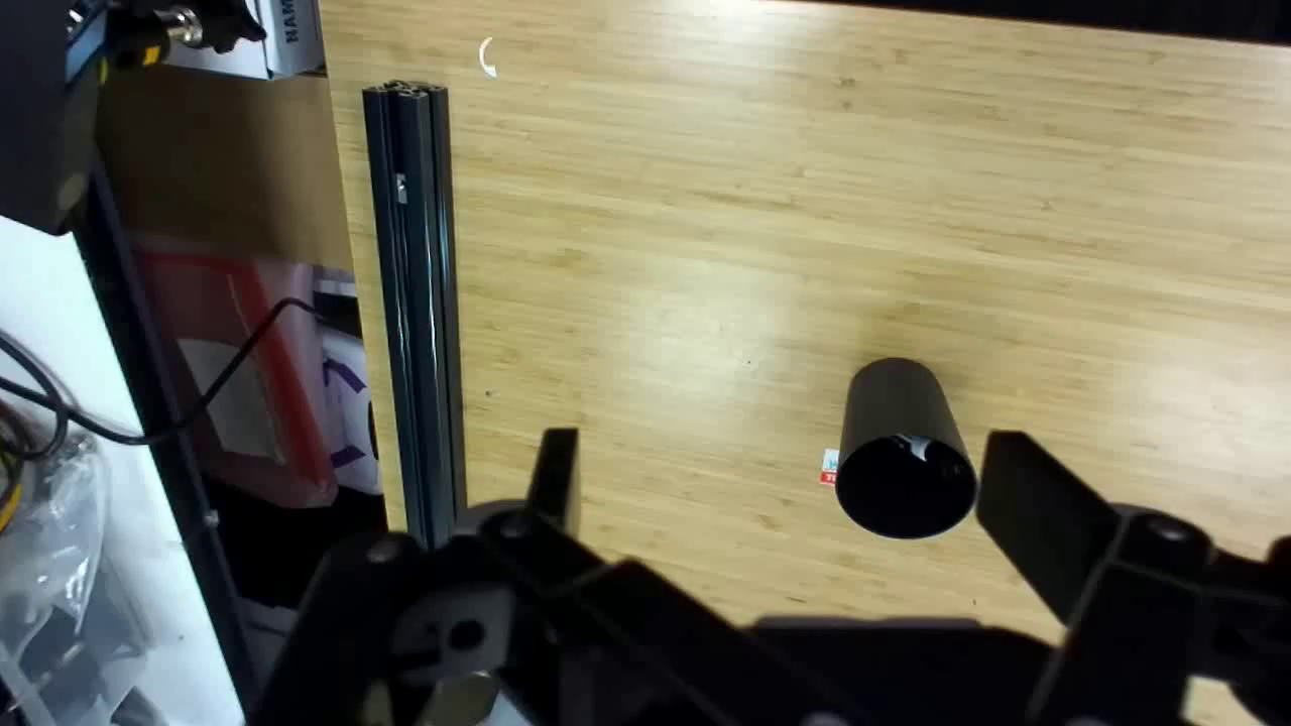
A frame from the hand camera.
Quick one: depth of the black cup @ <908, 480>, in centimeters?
54.0

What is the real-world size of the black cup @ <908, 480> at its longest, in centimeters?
13.3

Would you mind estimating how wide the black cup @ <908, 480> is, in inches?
3.4

